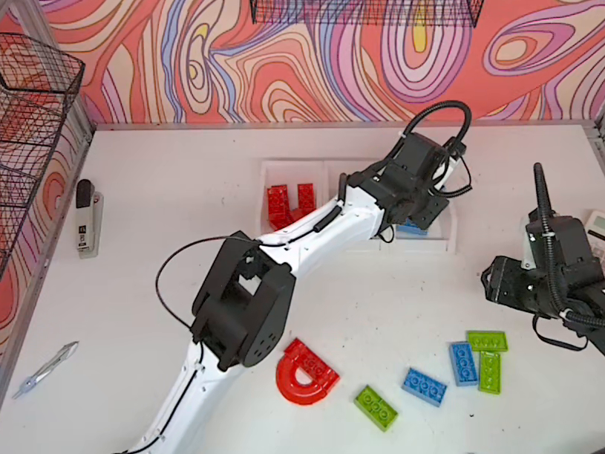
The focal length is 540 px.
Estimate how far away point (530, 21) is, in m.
1.09
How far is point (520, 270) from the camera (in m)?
0.76
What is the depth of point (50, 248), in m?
1.07
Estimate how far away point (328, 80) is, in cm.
120.3
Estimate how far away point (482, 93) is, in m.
1.23
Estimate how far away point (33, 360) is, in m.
0.89
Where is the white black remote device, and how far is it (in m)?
(89, 203), 1.042 m
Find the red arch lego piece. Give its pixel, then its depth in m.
(302, 378), 0.865 m
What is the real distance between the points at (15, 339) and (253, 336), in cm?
62.2
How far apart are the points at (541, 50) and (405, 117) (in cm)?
32.5
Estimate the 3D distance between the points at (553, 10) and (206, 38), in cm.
69.4
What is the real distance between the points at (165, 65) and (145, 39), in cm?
7.0
